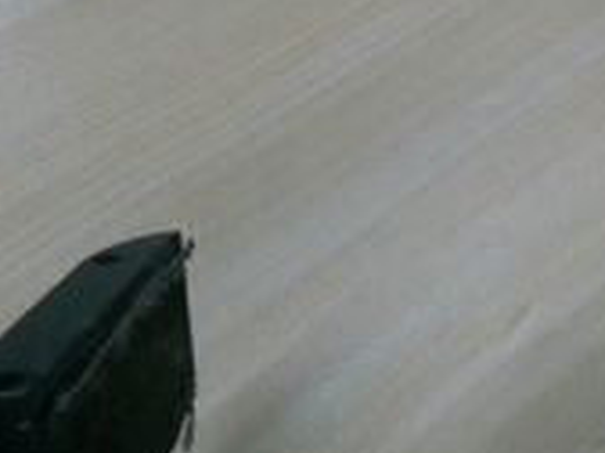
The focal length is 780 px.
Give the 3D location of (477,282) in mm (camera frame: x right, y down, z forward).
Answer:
(29, 9, 127)

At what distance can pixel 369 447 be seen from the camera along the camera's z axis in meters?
0.116

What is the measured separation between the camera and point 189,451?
0.118 metres

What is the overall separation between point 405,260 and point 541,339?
26 mm

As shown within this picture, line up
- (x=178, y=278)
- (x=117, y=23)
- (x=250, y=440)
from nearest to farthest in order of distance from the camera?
(x=178, y=278) → (x=250, y=440) → (x=117, y=23)

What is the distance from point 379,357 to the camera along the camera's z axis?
12.2 centimetres

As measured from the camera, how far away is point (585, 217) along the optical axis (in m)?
0.130

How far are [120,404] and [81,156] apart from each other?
3.07 inches

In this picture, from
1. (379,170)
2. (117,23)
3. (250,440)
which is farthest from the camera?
(117,23)

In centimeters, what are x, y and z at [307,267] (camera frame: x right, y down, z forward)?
(0.1, 0.7, 13.1)

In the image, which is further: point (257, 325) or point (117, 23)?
point (117, 23)

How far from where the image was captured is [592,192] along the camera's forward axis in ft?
0.436

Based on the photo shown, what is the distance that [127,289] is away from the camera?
83mm

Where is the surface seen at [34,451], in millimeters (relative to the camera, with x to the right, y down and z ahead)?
(-21, 18, 65)

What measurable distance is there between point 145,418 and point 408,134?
0.257 feet

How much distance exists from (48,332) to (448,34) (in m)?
0.106

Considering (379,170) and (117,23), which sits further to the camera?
(117,23)

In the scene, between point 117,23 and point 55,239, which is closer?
point 55,239

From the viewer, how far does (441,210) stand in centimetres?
13.4

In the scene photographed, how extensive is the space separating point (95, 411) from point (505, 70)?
10.6 centimetres

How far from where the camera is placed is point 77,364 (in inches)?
2.80

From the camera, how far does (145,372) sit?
0.083 metres
